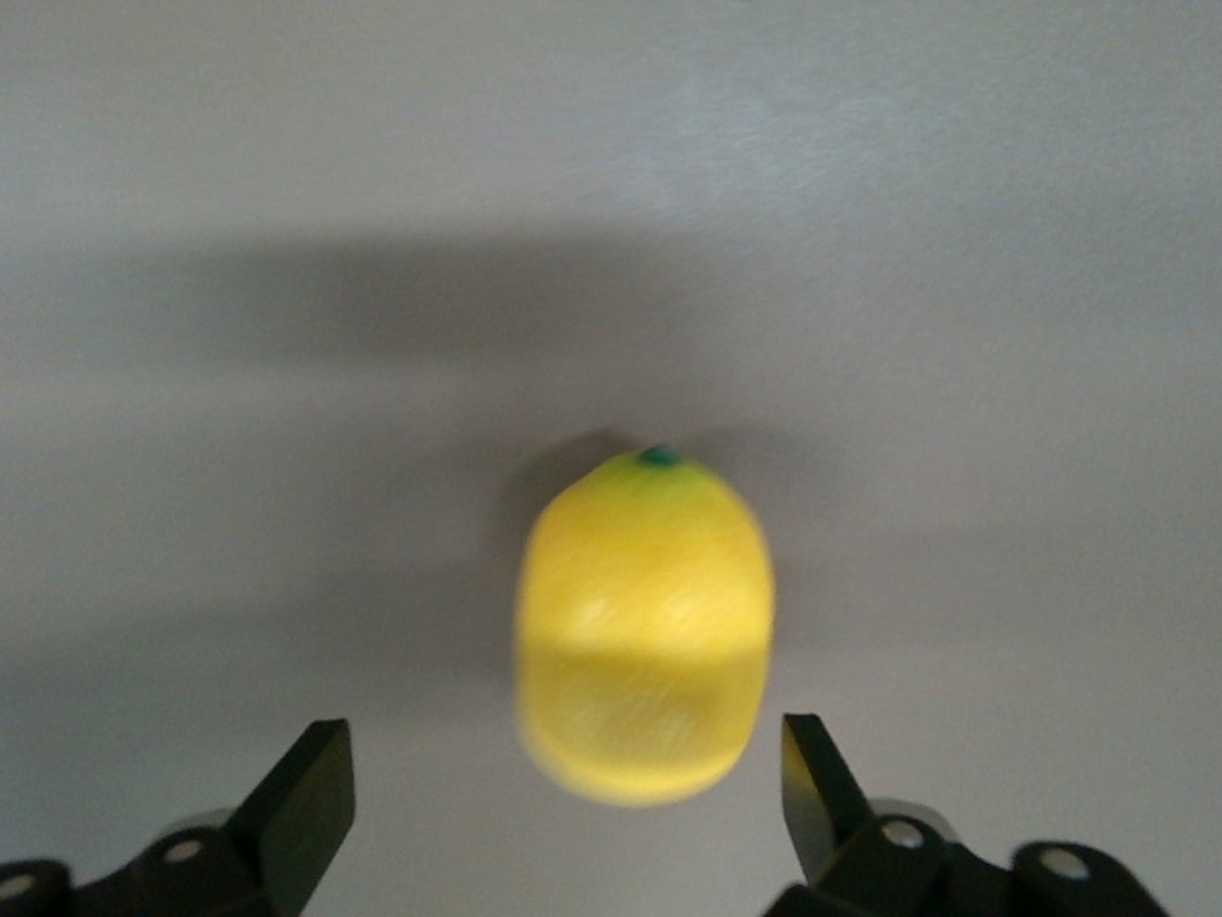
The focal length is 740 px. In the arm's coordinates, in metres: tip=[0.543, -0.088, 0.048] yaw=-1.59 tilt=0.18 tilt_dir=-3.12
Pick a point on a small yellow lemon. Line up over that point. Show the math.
Small yellow lemon: at (646, 572)
Going straight down, the gripper lands at: (567, 730)
Error right in the image ≈ 0.018 m
Error up in the image ≈ 0.038 m
Image right, in the arm's axes = (cos(yaw), sin(yaw)) = (cos(-1.59), sin(-1.59)) = (-0.019, -1.000)
Image up, in the arm's axes = (-sin(yaw), cos(yaw)) = (1.000, -0.019)
Move = error right × image right + error up × image up = 0.018 × (-0.019, -1.000) + 0.038 × (1.000, -0.019) = (0.038, -0.019) m
Goal = tip + move = (0.543, -0.088) + (0.038, -0.019) = (0.581, -0.107) m
Length of the move = √(0.038² + (-0.019)²) = 0.042 m
Lined up already (within 0.02 m)? 0.042 ≥ 0.02, so no
